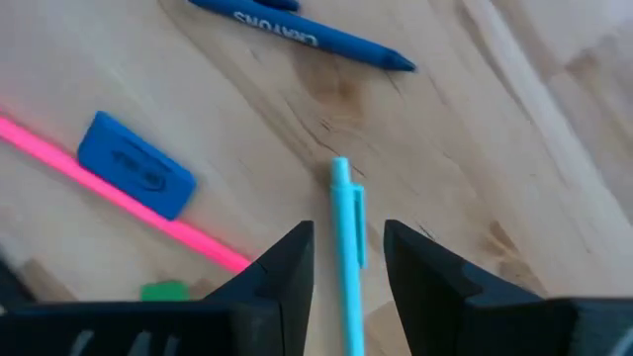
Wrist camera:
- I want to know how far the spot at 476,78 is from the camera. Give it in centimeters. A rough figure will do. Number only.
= 13
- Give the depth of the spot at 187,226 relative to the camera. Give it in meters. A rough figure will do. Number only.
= 0.14
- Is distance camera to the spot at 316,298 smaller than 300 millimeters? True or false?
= True.
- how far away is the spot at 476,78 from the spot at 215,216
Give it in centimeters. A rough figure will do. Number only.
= 12
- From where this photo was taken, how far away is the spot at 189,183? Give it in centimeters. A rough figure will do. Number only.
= 13
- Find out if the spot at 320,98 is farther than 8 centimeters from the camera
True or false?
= True.
